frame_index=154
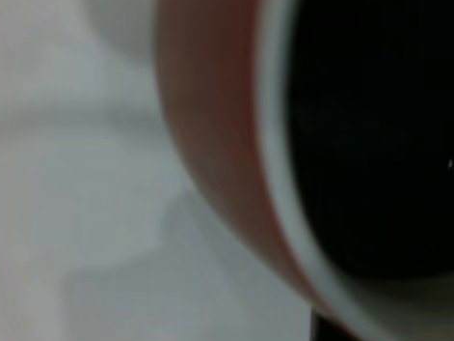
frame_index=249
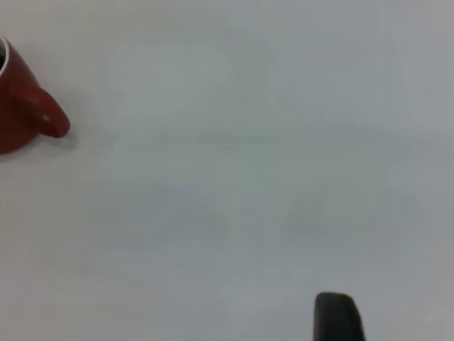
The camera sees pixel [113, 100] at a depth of 58.2 centimetres.
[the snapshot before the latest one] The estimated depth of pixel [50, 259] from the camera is 16.3 centimetres.
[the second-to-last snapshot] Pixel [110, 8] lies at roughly 15.0 centimetres from the camera.
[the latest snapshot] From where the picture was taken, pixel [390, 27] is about 62.8 centimetres away.
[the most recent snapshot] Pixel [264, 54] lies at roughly 61.0 centimetres from the camera.
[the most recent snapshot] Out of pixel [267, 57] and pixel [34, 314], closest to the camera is pixel [34, 314].
